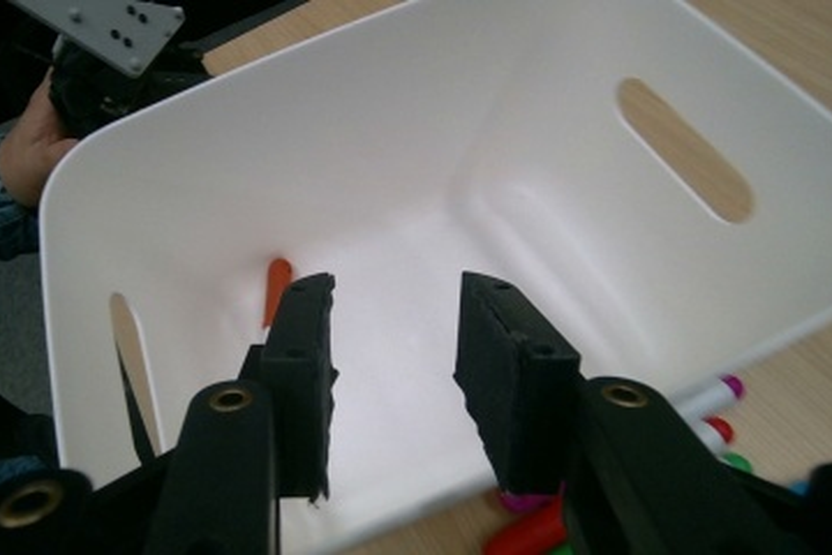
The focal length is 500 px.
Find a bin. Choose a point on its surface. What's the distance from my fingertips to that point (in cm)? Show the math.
Where the fingertips would meet: pixel (392, 306), depth ≈ 11.2 cm
Bin: pixel (384, 128), depth ≈ 25.7 cm
Ahead = object depth − fingertip depth = 25.7 − 11.2 = 14.5 cm
Right of the fingertips ≈ 0.8 cm
Down from the fingertips ≈ -8.3 cm
Straight-line distance = √(ahead² + right² + down²) = √(14.5² + 0.8² + (-8.3)²) = 16.7 cm
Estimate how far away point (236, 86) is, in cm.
20.8
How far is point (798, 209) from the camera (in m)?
0.179
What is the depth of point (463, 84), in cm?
25.3
